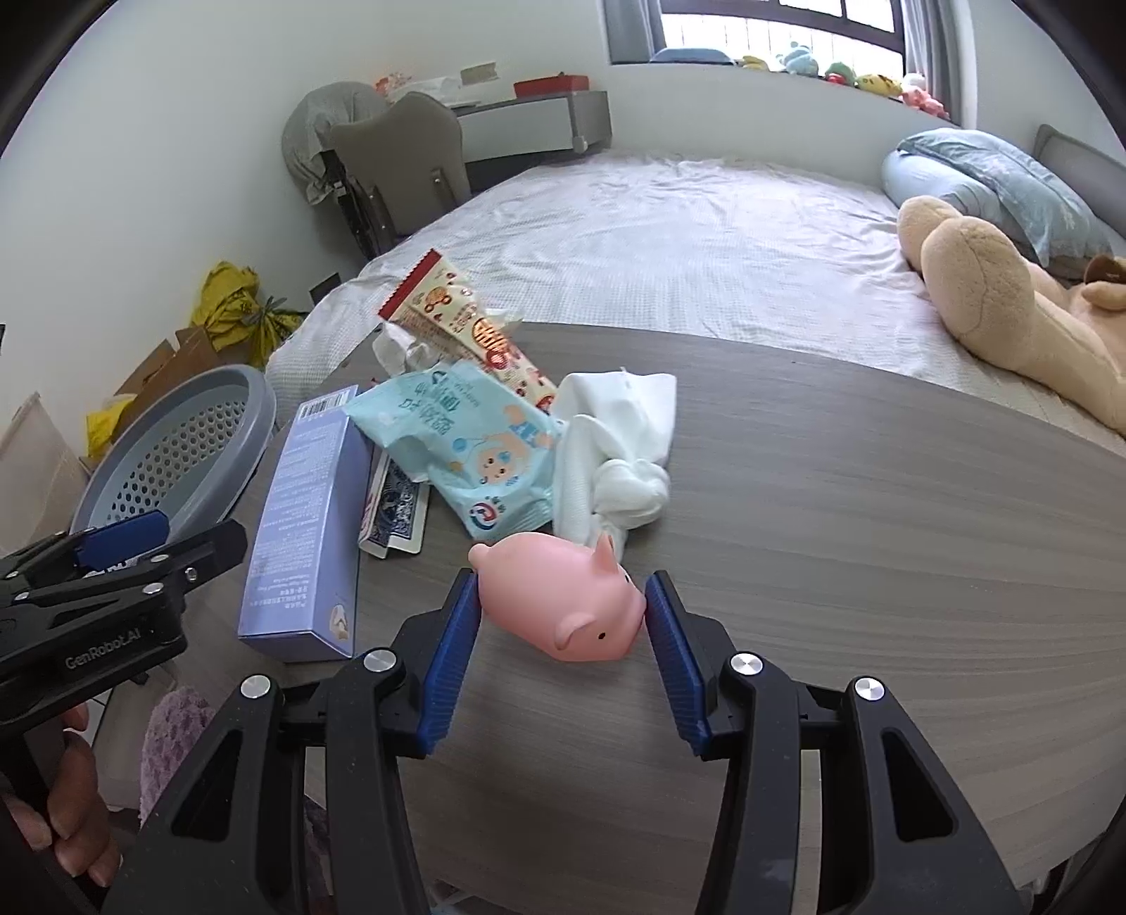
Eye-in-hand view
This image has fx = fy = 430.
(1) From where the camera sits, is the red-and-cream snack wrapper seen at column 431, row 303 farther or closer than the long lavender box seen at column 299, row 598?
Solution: farther
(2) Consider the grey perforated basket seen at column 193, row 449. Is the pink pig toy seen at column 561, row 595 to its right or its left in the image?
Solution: right
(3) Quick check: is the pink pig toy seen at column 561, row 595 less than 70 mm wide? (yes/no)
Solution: yes
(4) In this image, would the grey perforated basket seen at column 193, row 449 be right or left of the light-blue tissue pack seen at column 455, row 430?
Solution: left
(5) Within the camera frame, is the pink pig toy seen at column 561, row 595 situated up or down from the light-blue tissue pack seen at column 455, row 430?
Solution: down
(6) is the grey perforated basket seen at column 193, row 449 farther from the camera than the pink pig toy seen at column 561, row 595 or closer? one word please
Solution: farther
